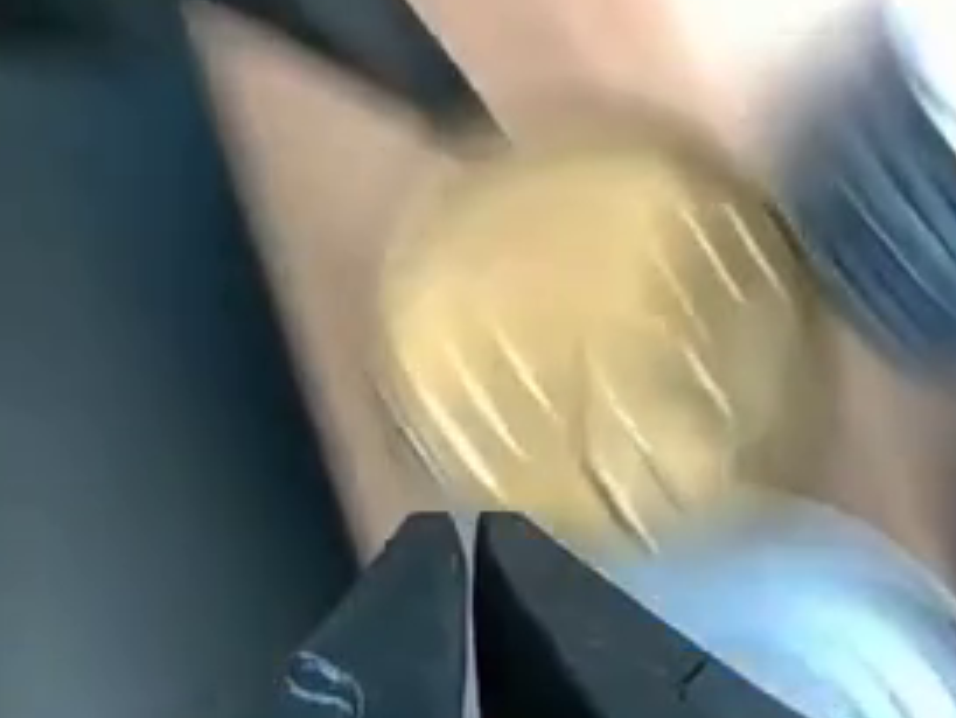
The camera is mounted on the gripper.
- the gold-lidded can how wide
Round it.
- About 10 cm.
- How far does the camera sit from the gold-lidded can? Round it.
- About 25 cm.
